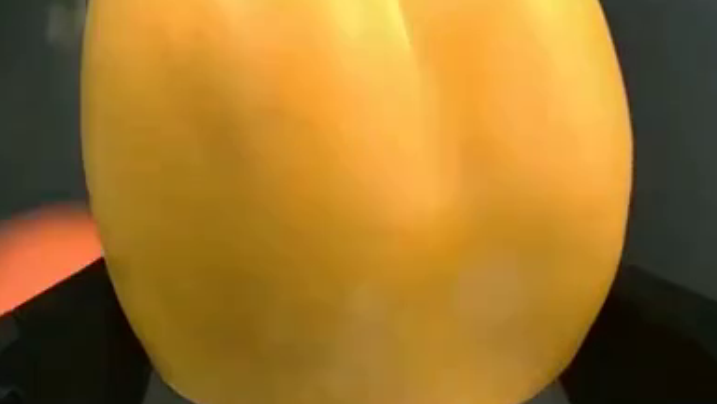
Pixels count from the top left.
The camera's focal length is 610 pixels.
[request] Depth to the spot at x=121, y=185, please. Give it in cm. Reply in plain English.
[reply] 7.1 centimeters.
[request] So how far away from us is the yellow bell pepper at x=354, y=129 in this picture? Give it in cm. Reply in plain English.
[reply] The camera is 6.6 centimeters from the yellow bell pepper at x=354, y=129.
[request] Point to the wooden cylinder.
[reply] I can't answer that: there isn't a wooden cylinder in the photo.
